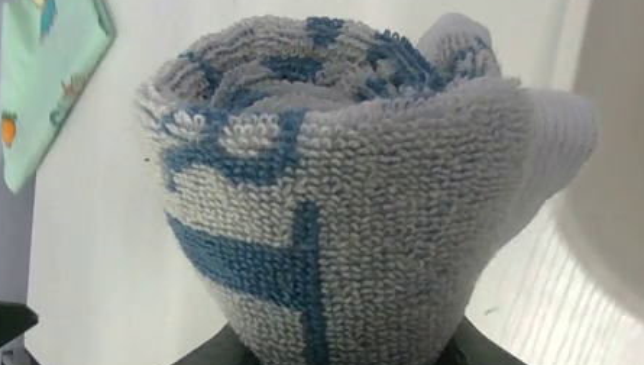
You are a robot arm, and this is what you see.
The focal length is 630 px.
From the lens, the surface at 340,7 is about 401 millimetres away.
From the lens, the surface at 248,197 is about 85 millimetres away.
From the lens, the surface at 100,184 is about 632 millimetres away.
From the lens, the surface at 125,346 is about 598 millimetres away.
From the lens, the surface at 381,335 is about 95 millimetres away.
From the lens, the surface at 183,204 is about 93 millimetres away.
